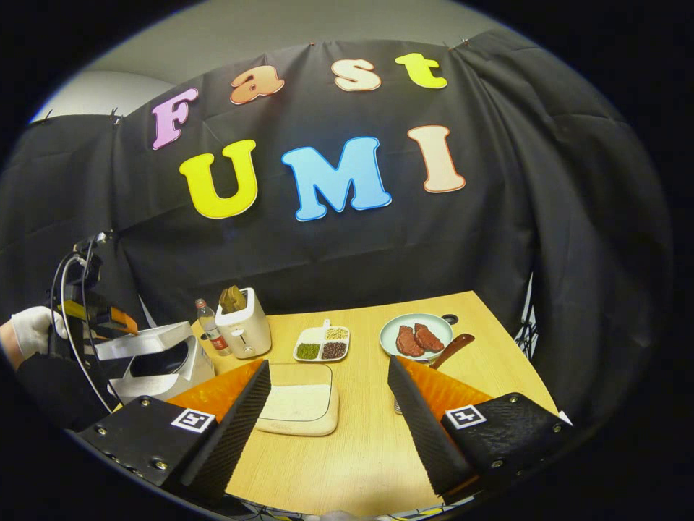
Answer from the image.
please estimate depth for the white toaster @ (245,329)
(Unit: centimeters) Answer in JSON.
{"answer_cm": 55.0}
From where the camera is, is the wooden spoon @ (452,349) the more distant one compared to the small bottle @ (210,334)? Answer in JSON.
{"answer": false}
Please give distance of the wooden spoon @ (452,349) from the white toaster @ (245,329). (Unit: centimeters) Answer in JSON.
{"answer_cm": 49.6}
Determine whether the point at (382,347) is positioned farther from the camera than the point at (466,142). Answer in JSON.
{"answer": false}
